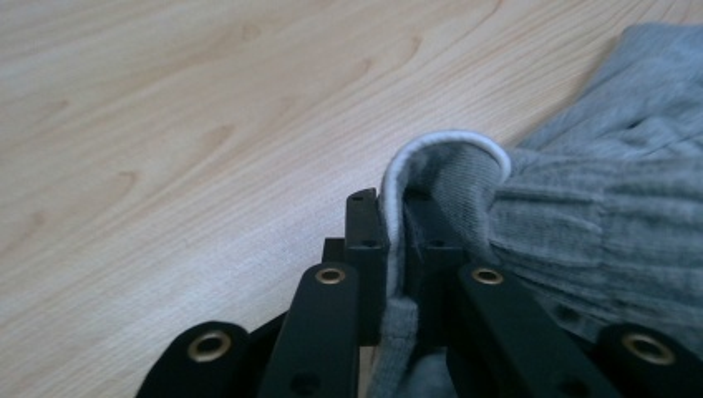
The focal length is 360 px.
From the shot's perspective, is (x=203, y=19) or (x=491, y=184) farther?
(x=203, y=19)

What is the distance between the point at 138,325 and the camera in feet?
0.462

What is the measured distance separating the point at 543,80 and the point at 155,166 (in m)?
0.205

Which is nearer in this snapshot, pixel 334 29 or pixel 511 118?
pixel 511 118

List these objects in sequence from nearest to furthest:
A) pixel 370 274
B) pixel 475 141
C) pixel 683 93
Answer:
pixel 370 274 → pixel 475 141 → pixel 683 93

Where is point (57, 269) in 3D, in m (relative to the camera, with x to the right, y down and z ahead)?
(-0.125, 0.030, 0.151)

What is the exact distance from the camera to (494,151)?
0.114 metres

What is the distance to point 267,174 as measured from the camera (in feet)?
0.557

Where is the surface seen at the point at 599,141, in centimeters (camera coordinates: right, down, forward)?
(11.3, -2.6, 16.2)

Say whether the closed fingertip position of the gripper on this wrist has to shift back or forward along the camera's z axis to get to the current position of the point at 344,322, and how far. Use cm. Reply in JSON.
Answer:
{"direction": "back", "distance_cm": 5.2}

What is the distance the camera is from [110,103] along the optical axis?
19.0cm

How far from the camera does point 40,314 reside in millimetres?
143

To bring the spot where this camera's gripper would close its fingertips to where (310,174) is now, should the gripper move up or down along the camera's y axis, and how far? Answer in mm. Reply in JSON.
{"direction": "up", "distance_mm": 19}

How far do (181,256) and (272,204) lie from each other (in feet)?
0.144

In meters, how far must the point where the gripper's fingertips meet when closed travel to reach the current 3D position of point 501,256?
0.041

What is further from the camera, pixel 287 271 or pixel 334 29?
pixel 334 29

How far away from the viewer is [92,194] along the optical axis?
0.546ft

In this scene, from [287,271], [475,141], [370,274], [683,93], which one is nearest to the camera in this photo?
[370,274]

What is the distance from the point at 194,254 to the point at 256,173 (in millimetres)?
45

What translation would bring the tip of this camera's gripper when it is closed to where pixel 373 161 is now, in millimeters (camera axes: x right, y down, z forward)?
(1, -25, 58)

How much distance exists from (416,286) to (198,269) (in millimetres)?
105

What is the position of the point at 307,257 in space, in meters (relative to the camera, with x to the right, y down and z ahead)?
(-0.019, 0.025, 0.152)

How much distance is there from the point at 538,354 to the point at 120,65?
0.784ft

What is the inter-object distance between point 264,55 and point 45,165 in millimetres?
123

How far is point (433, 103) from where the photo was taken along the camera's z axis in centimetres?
18.7

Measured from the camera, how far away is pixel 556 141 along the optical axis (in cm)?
16.7

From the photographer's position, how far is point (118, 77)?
19.8 cm
